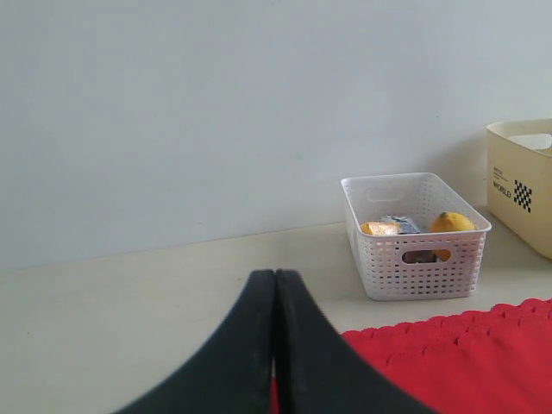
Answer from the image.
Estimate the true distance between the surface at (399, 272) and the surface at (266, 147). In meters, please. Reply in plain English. The vector from the surface at (399, 272) to the surface at (266, 147) has a length of 0.253 m.
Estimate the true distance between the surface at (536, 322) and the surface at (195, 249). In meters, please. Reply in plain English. The vector from the surface at (536, 322) to the surface at (195, 249) has a length of 0.414 m.
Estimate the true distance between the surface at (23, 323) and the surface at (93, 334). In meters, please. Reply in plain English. The vector from the surface at (23, 323) to the surface at (93, 334) has a length of 0.100 m.
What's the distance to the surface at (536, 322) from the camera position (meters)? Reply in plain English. In this image, the depth of the surface at (536, 322) is roughly 0.378 m.
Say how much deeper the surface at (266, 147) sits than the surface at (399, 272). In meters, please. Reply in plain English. The range offset of the surface at (266, 147) beyond the surface at (399, 272) is 0.157 m.
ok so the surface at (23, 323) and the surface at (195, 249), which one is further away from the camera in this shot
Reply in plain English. When the surface at (23, 323) and the surface at (195, 249) are compared by camera distance, the farther is the surface at (195, 249).
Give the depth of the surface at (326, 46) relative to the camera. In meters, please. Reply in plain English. The surface at (326, 46) is at a depth of 0.549 m.
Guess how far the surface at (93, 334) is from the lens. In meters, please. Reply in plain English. The depth of the surface at (93, 334) is 0.450 m.
